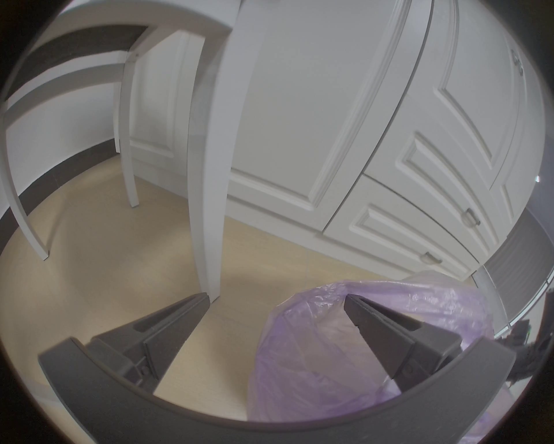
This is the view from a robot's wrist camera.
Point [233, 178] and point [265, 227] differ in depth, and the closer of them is point [233, 178].
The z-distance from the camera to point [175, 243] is 31.7 cm.
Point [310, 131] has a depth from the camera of 25.1 cm.
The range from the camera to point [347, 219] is 34.7 cm.
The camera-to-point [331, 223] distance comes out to 36.2 cm.
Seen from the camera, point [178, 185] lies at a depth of 40.9 cm.
